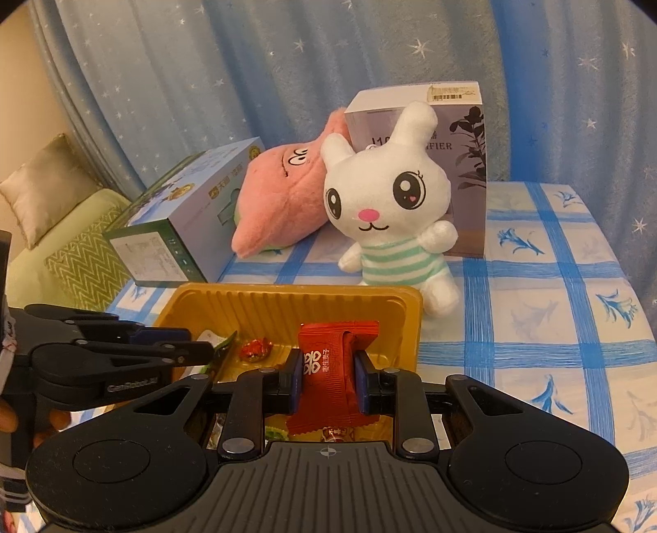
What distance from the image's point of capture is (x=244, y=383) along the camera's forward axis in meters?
0.086

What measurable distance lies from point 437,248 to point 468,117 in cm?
12.3

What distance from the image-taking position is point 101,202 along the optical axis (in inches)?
40.47

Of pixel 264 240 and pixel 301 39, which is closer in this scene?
pixel 264 240

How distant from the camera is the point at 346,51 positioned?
0.437 metres

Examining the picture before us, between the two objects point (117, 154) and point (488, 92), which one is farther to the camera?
point (117, 154)

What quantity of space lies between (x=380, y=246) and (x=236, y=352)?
0.627ft

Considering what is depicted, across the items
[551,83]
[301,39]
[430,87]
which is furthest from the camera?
[301,39]

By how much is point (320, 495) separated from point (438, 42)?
466 mm

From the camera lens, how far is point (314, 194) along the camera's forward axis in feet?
1.187

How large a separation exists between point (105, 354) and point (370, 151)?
0.812 feet

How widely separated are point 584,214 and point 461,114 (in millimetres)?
281

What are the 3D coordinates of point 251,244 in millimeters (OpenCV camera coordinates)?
(-90, -46, 356)

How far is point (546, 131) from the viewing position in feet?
1.169

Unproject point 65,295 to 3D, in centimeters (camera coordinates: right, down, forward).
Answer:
(-102.7, 4.7, 88.1)

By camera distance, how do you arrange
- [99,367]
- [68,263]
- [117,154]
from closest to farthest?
1. [99,367]
2. [68,263]
3. [117,154]

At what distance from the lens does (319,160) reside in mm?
333

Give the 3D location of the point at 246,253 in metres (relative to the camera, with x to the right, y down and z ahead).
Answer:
(-0.097, -0.036, 0.362)

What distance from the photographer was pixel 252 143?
1.631 ft

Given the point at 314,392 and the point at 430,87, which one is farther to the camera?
the point at 430,87

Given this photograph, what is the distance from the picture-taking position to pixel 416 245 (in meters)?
0.251

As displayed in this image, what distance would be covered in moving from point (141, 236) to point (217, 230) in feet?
0.380

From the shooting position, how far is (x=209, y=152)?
54.2 cm
